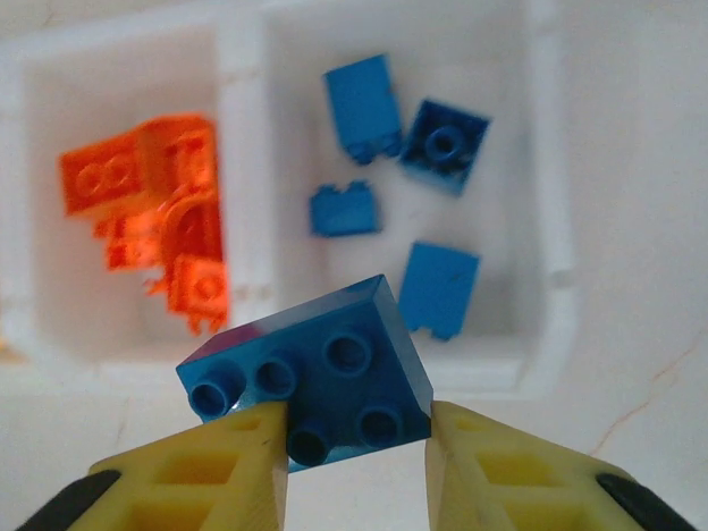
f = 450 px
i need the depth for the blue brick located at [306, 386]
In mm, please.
Approx. 91 mm
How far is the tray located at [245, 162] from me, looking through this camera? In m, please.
Approx. 0.178 m
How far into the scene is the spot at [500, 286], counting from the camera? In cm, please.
Approx. 22.9 cm
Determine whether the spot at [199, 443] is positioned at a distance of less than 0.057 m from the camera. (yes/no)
No
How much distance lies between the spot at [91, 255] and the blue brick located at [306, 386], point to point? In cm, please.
Approx. 19.8 cm
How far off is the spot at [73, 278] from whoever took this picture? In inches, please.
Approx. 8.8 in
